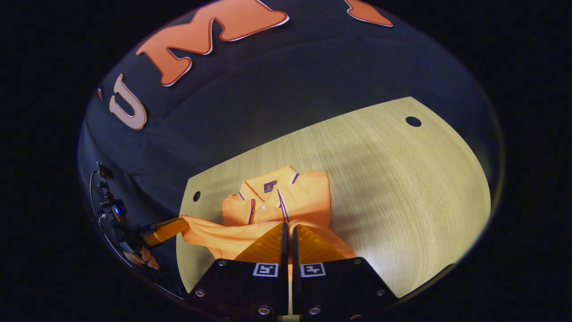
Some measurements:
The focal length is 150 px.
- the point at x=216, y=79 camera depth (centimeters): 25.2
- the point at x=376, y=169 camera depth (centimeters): 25.9
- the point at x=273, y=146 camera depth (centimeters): 45.1
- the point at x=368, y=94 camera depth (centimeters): 32.6
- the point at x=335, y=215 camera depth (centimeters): 24.3
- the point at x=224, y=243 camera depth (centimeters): 19.0
